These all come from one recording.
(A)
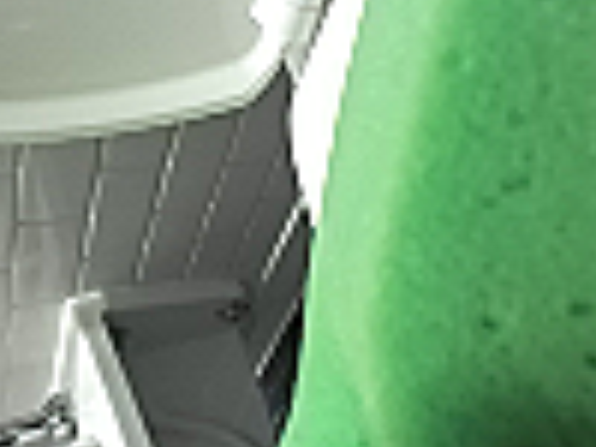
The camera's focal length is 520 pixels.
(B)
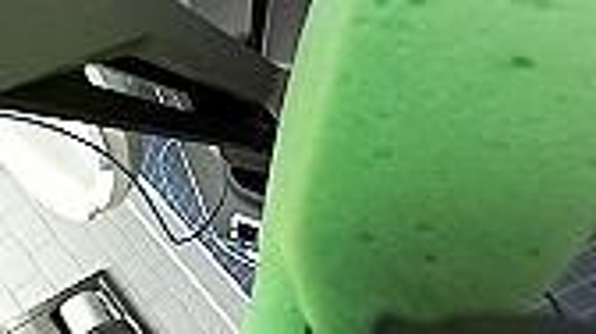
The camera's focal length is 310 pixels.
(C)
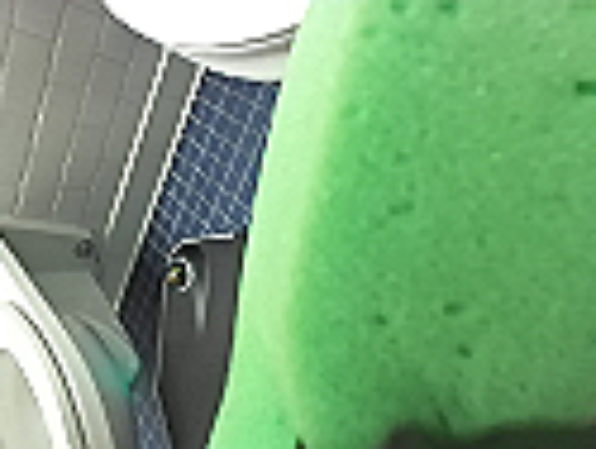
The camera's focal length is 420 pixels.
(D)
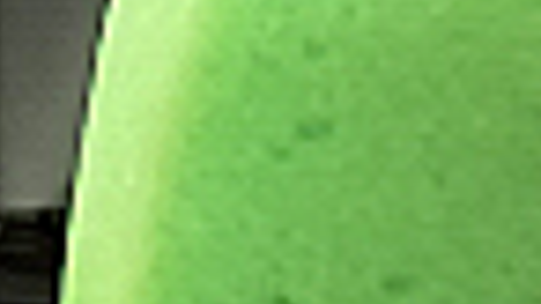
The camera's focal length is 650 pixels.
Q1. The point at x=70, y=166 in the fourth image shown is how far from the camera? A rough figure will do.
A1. 479 millimeters

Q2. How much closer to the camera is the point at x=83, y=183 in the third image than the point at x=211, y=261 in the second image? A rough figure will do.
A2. 199 millimeters

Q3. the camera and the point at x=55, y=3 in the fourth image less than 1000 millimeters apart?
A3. yes

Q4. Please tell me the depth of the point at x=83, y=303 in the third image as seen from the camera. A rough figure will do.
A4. 971 millimeters

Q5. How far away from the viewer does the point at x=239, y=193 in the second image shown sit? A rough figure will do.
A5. 500 millimeters

